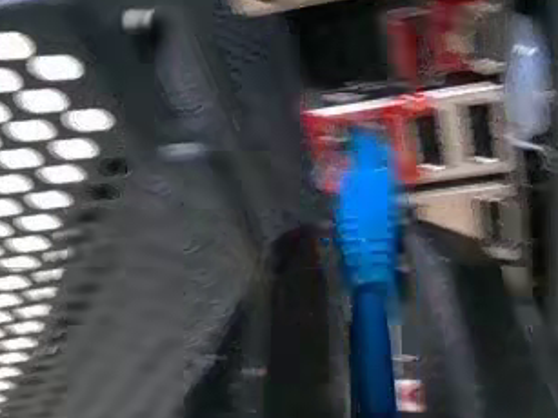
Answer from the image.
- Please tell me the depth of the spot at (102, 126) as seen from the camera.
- Roughly 120 mm.
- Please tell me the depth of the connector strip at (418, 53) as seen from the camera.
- Roughly 110 mm.
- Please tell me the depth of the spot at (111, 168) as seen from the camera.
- Roughly 127 mm.
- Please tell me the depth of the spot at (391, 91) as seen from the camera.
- Roughly 115 mm.
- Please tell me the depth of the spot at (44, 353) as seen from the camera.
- Roughly 171 mm.
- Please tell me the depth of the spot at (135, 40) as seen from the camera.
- Roughly 108 mm.
